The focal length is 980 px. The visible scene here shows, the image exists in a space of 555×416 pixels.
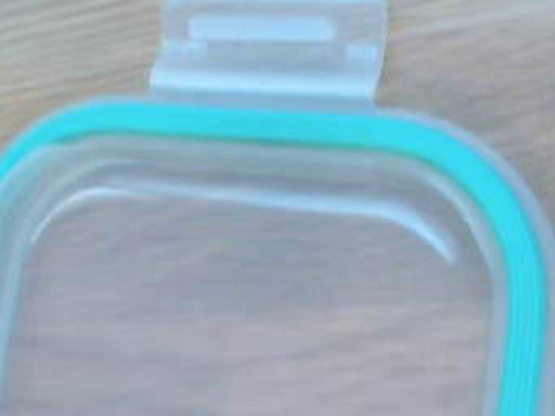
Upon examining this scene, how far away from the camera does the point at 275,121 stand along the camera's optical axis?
197mm

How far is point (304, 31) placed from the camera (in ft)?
0.66

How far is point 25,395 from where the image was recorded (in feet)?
0.68

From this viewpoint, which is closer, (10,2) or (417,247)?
(417,247)

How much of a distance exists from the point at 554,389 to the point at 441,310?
0.080 feet

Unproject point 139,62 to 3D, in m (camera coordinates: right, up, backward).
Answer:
(-0.030, 0.032, -0.215)

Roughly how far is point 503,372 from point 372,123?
0.05 metres

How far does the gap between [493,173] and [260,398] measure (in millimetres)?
62

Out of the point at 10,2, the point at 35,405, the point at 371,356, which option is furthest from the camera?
the point at 10,2

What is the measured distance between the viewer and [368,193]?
0.625ft

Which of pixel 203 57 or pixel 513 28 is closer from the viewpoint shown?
pixel 513 28

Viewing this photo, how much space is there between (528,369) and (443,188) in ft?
0.12

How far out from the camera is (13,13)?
229 millimetres

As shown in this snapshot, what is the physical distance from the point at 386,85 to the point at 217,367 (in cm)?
6.5

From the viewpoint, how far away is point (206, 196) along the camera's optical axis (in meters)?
0.20

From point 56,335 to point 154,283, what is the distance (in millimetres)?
25

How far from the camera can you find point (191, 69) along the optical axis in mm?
209

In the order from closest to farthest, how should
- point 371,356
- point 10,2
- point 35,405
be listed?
point 371,356 < point 35,405 < point 10,2

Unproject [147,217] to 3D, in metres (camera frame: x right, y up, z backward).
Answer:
(-0.027, -0.002, -0.206)

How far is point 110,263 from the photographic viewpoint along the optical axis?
0.680 ft

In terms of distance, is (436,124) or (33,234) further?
(33,234)

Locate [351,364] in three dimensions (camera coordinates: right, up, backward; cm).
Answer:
(1.4, -3.0, -18.5)

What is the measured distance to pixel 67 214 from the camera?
213 mm
